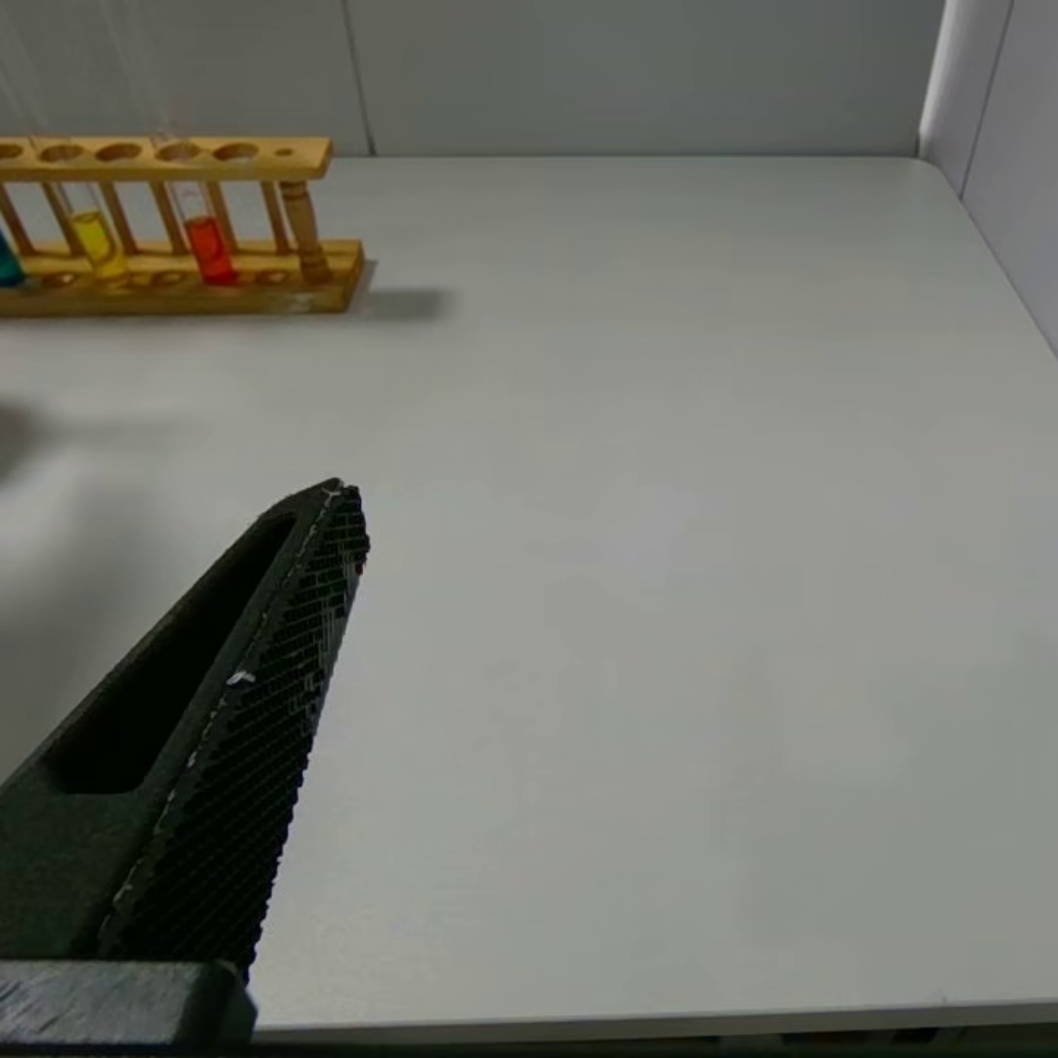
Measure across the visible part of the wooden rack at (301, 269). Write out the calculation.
Physical size ≈ 9.8 cm
Opposite edges: (113, 138), (113, 313)
Size in pixels = 313 − 138 = 175 px
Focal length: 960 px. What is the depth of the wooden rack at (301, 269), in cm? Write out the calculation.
Distance from the camera = focal length × physical size ÷ size in pixels = 960 × 9.8 ÷ 175 = 53.8 cm
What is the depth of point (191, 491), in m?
0.446
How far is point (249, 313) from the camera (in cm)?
57.9
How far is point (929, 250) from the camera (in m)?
0.674
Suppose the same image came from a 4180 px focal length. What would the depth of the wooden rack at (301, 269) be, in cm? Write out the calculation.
Distance from the camera = focal length × physical size ÷ size in pixels = 4180 × 9.8 ÷ 175 = 234.1 cm
